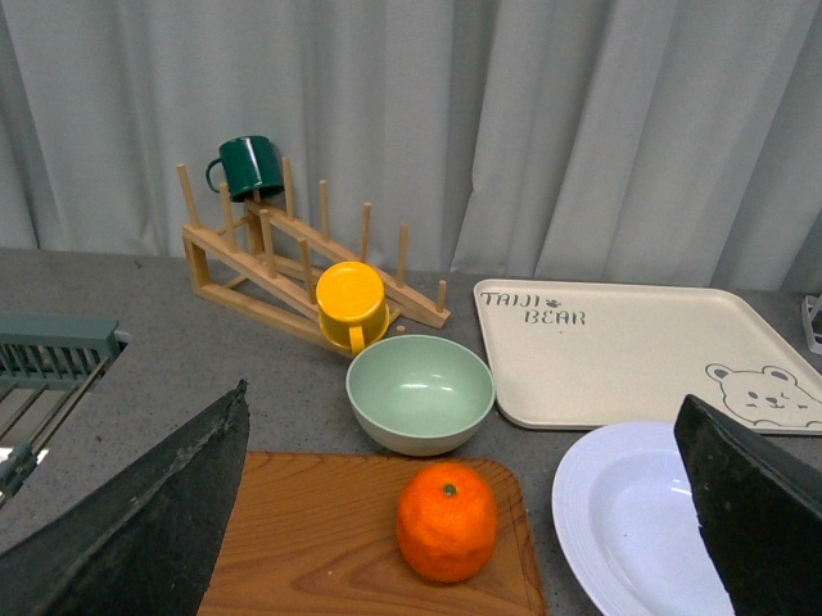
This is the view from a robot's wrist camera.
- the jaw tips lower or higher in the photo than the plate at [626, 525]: higher
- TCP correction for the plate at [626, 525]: right: 16.5 centimetres; down: 28.8 centimetres
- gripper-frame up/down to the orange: down: 20.9 centimetres
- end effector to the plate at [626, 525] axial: 19.4 centimetres
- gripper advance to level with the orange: 14.8 centimetres
